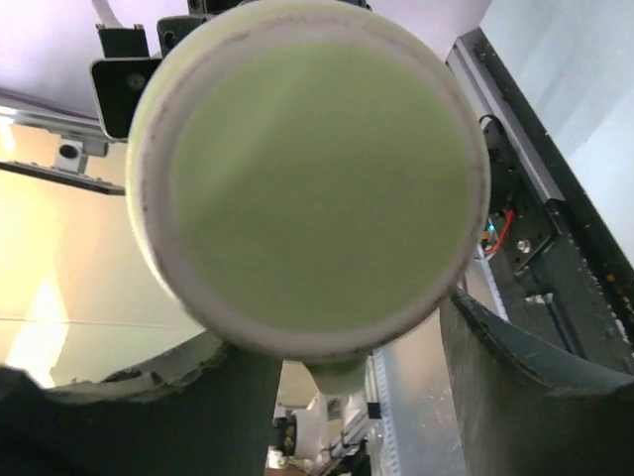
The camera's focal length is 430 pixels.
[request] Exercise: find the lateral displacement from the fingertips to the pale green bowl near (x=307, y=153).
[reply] 8 mm to the left
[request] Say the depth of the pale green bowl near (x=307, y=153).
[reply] 68 mm
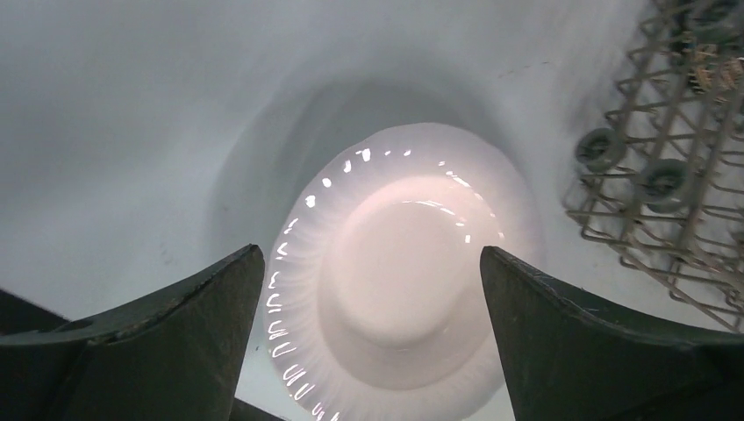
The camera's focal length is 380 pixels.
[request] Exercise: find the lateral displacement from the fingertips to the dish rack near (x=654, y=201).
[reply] 163 mm to the right
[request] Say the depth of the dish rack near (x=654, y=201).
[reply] 214 mm
